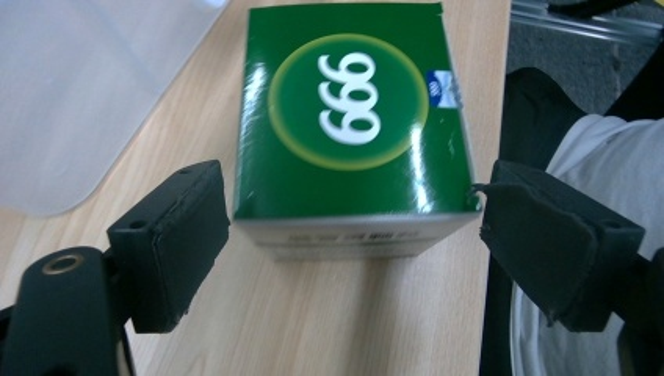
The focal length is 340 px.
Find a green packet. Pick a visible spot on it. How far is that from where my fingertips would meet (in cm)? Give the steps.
Where the fingertips would meet: pixel (362, 194), depth: about 11.2 cm
Green packet: pixel (353, 179), depth: about 11.4 cm
Forward = object depth - fingertip depth = 11.4 - 11.2 = 0.2 cm
Right of the fingertips: about -0.3 cm
Down from the fingertips: about -0.5 cm
Distance = sqrt(forward^2 + right^2 + down^2) = sqrt(0.2^2 + (-0.3)^2 + (-0.5)^2) = 0.6 cm
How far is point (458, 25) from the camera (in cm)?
22.3
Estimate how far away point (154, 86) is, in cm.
20.8
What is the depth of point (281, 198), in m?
0.111
